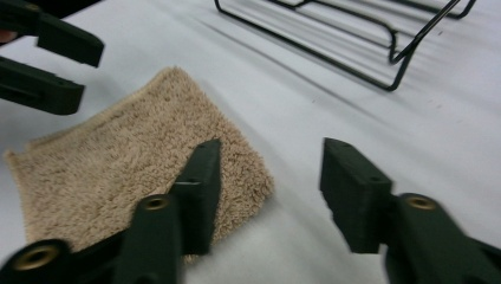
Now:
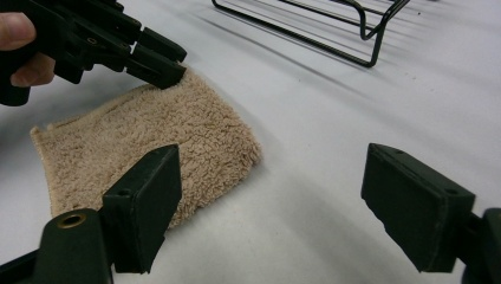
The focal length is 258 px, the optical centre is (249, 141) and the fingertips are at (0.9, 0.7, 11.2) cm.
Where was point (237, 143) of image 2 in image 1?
[248, 176]
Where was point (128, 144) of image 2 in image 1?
[120, 170]
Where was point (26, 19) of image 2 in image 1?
out of view
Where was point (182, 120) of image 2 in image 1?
[182, 142]
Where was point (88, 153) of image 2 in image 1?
[71, 178]
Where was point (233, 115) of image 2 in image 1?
[241, 141]
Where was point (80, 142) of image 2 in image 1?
[63, 165]
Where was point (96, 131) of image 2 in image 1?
[82, 152]
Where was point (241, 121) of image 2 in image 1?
[251, 148]
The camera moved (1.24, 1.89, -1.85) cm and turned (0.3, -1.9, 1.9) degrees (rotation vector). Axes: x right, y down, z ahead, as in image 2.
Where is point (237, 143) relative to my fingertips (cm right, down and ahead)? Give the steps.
In image 1: (248, 176)
Lens distortion: small
With the camera's turn undone = (248, 176) rotated by (-0.3, 1.9, -1.9) degrees = (258, 177)
Shift in y = 177 - 143 = 34 px
Pixels from centre = 177 - 141 = 36 px
Depth = (focal length * move down - pixels from centre * move ahead) / shift = (258 * 1.89 - 36 * (-1.85)) / 34 = (487.62 - (-66.6)) / 34 = 554.22 / 34 = 16.3 cm
Right of the camera = (x - centre x) * depth / focal length = (237 - 249) * 16.3 / 258 = -0.8 cm
Down from the camera = (y - centre y) * depth / focal length = (143 - 141) * 16.3 / 258 = 0.1 cm
From the fingertips = (right, down, depth) - fingertips = (-0.8, 0.1, 16.3) - (0.9, 0.7, 11.2) = (-1.7, -0.6, 5.1) cm
Is that point where the fingertips would close? no
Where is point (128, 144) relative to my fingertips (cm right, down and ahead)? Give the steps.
In image 1: (120, 170)
Lens distortion: small
With the camera's turn undone = (120, 170) rotated by (-0.3, 1.9, -1.9) degrees = (131, 175)
Shift in y = 175 - 144 = 31 px
Pixels from centre = 175 - 141 = 34 px
Depth = (focal length * move down - pixels from centre * move ahead) / shift = (258 * 1.89 - 34 * (-1.85)) / 31 = (487.62 - (-62.9)) / 31 = 550.52 / 31 = 17.8 cm
Right of the camera: about -8.5 cm
Down from the camera: about 0.2 cm
From the fingertips = (right, down, depth) - fingertips = (-8.5, 0.2, 17.8) - (0.9, 0.7, 11.2) = (-9.4, -0.5, 6.6) cm
Is that point where the fingertips would close? no
